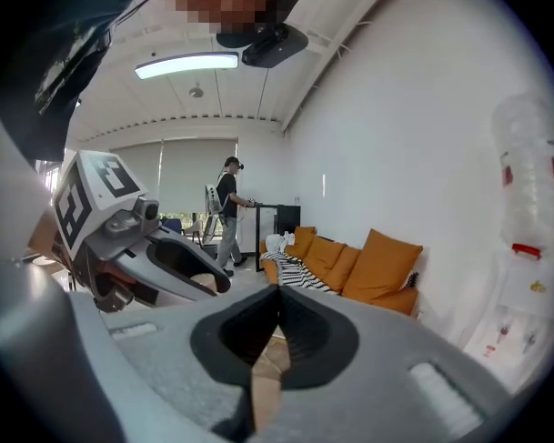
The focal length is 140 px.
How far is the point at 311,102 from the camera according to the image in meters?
1.76

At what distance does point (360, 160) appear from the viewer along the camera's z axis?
3.514 feet

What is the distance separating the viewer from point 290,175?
2810mm

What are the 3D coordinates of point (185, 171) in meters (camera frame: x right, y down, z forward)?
(-2.105, -1.142, 2.692)

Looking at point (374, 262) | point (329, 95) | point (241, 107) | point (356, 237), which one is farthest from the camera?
point (241, 107)

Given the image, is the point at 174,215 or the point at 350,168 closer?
the point at 350,168

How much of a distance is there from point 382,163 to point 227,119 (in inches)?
123.22

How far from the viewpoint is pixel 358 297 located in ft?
2.54

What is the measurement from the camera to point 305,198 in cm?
222.8

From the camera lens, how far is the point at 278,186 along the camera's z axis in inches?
119.64

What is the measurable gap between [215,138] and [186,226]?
7.155 feet

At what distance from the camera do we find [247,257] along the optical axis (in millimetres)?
2869

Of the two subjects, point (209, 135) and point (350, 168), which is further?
point (209, 135)

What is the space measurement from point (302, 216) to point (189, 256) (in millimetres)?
2258

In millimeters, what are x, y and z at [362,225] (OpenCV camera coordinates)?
(755, 34, 1104)

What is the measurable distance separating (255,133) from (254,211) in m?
1.84

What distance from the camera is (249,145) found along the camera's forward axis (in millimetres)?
2855

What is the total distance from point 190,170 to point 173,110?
1.37 metres

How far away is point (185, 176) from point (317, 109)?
2.96 meters

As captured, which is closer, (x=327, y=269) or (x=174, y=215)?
(x=327, y=269)

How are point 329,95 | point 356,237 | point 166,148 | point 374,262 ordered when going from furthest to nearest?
point 166,148 > point 329,95 > point 356,237 > point 374,262

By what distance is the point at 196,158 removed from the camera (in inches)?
107.42

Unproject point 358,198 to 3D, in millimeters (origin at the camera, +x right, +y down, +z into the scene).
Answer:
(748, -206, 1141)
